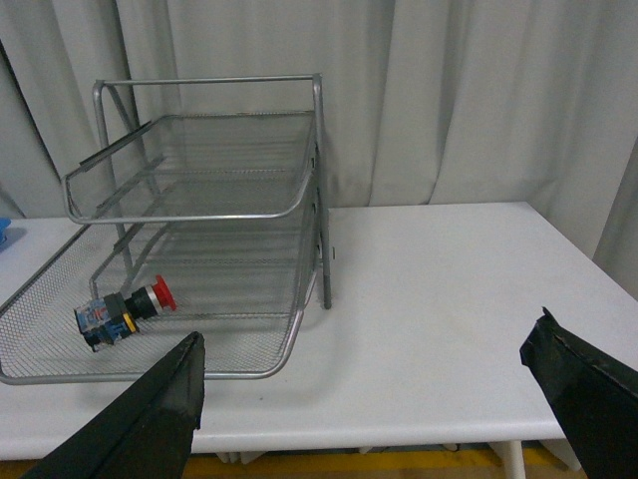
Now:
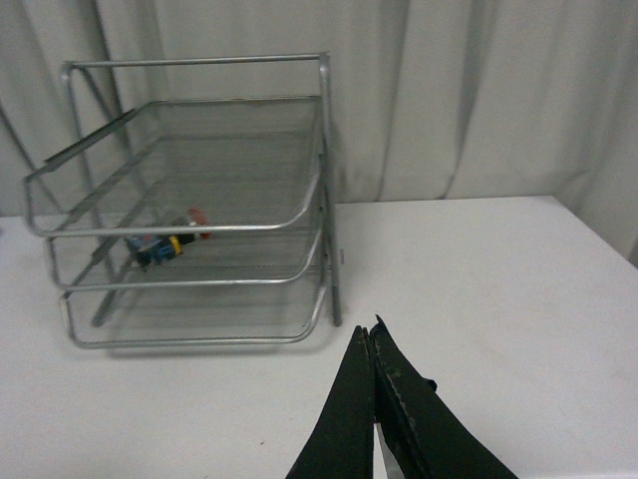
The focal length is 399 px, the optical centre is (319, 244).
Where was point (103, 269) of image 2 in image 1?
[122, 260]
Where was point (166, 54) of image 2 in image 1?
[179, 72]
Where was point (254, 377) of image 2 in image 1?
[255, 349]
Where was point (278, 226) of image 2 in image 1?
[275, 215]
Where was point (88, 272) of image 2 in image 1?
[110, 261]
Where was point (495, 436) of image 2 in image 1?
[459, 393]
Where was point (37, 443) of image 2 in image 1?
[70, 399]
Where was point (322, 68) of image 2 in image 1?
[315, 86]
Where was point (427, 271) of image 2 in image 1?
[408, 265]
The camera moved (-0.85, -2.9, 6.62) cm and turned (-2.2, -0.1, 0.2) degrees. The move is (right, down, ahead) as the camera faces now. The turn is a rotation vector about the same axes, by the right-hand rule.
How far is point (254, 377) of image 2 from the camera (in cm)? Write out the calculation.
In image 1: (255, 349)
Lens distortion: small
Corrected for the turn = (255, 349) rotated by (2.2, 0.1, -0.2) degrees = (257, 333)
Parallax in y = 333 - 377 = -44 px
Pixels from centre = 333 - 244 = 89 px
Depth = (focal length · move down - pixels from centre · move ahead) / parallax = (399 · (-2.9) - 89 · 6.62) / (-44) = (-1157.1 - 589.18) / (-44) = -1746.28 / (-44) = 39.7 cm
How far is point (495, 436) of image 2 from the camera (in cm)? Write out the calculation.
In image 1: (459, 393)
Lens distortion: small
Corrected for the turn = (459, 393) rotated by (2.2, 0.1, -0.2) degrees = (458, 375)
Parallax in y = 375 - 436 = -61 px
Pixels from centre = 375 - 244 = 131 px
Depth = (focal length · move down - pixels from centre · move ahead) / parallax = (399 · (-2.9) - 131 · 6.62) / (-61) = (-1157.1 - 867.22) / (-61) = -2024.32 / (-61) = 33.2 cm
